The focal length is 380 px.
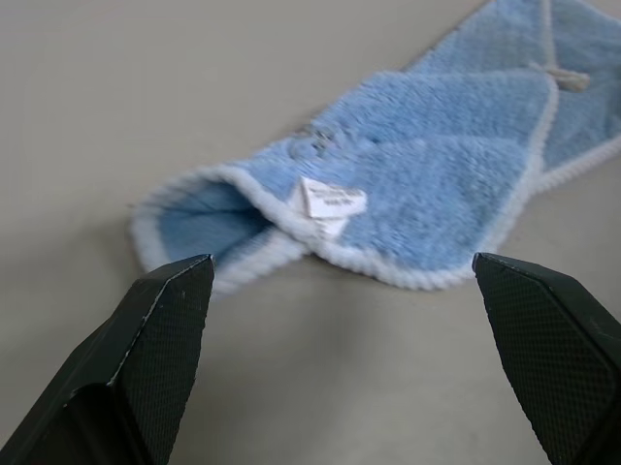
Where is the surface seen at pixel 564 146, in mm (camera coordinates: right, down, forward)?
(145, -51, 218)

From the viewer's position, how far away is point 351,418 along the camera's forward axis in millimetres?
122

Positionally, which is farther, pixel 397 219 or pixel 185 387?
pixel 397 219

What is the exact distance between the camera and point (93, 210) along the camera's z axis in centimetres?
14.3

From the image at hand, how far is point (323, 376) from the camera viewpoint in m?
0.13

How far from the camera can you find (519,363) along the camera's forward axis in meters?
0.08

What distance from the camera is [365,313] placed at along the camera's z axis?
14.3 centimetres

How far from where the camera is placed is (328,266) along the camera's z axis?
0.498 ft

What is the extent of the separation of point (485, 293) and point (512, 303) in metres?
0.01

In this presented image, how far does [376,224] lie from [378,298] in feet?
0.10

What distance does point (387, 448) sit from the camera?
0.394 feet

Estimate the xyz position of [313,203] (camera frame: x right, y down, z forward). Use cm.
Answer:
(0.1, -1.1, 14.0)

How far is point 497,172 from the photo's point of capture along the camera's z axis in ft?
0.55

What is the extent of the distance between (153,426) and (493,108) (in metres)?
0.20

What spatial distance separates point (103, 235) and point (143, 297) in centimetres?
8.2

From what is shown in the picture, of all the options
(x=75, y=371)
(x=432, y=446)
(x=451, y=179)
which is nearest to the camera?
(x=75, y=371)

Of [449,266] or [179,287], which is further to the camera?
[449,266]
